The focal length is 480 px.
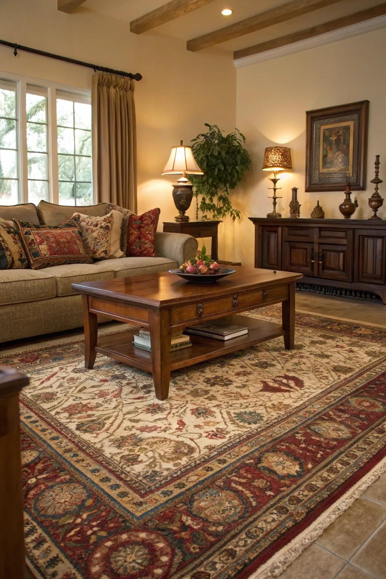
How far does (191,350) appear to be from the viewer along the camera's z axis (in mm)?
2633

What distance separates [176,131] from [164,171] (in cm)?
98

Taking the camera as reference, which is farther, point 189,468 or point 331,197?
point 331,197

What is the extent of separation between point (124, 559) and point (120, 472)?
45 cm

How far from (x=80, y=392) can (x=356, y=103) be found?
4400 mm

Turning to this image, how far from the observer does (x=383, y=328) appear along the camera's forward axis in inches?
146

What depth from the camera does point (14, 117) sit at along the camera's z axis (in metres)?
4.51

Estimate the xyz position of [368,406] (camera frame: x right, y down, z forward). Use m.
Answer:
(0.82, 0.55, 2.27)

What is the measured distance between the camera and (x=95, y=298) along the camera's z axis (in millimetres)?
2664

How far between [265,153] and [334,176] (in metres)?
0.87

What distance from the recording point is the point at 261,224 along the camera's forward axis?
577 centimetres

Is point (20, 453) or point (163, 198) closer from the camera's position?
point (20, 453)

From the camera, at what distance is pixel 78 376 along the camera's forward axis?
8.81ft

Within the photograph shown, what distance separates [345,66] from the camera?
5.30 m

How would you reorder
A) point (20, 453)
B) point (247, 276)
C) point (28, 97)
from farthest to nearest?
point (28, 97) > point (247, 276) > point (20, 453)

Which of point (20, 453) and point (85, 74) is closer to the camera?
point (20, 453)

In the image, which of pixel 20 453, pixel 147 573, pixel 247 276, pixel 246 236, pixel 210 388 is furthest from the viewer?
pixel 246 236

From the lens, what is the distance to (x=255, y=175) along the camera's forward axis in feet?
21.1

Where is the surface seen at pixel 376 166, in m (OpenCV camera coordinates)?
(1.87, -1.25, 4.93)

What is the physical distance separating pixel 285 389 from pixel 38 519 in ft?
4.66

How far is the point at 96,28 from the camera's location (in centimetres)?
495

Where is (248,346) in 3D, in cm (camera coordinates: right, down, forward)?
(36, 37, 314)

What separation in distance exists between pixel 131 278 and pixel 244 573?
2029mm
